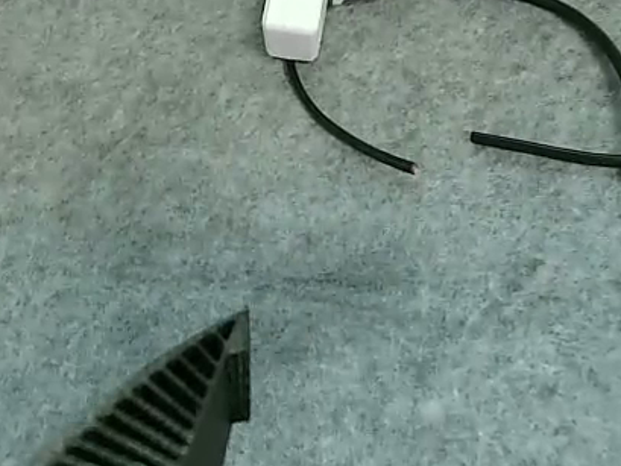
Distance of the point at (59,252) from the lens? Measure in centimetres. 27.3cm
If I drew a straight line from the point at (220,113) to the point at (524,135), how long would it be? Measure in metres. 0.117m
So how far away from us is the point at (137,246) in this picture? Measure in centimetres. 26.3cm
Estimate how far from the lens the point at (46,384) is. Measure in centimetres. 25.1cm
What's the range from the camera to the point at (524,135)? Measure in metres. 0.234m
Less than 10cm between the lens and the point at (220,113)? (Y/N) N
